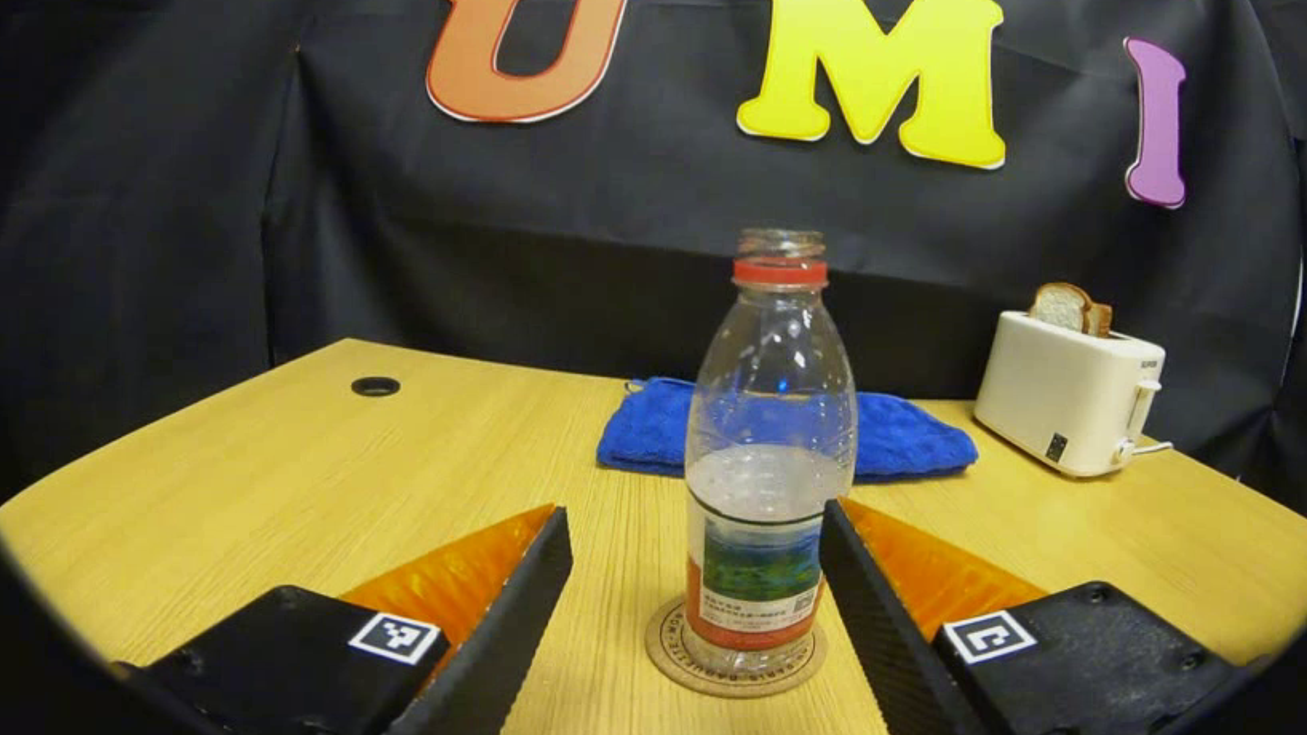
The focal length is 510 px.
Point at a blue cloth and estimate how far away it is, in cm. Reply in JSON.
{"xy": [911, 444], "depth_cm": 39.7}
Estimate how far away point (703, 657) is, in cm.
16.8
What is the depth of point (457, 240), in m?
0.554
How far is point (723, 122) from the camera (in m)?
0.542
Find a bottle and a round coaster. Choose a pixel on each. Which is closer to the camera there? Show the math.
Bottle: pixel (769, 457), depth ≈ 14.9 cm
Round coaster: pixel (663, 633), depth ≈ 19.0 cm
Comparison: 14.9 < 19.0
Closer to the camera: bottle
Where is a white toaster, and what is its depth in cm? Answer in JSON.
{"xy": [1068, 389], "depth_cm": 39.4}
